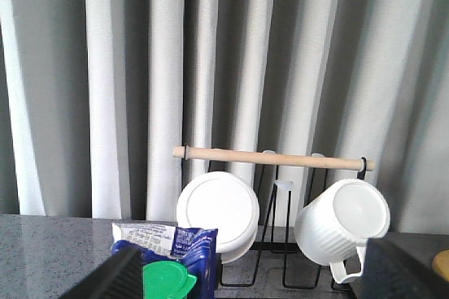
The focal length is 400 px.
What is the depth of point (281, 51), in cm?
59.0
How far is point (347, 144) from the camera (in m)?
0.653
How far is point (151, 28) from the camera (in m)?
0.537
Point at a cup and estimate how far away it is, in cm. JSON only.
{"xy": [350, 214], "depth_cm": 42.9}
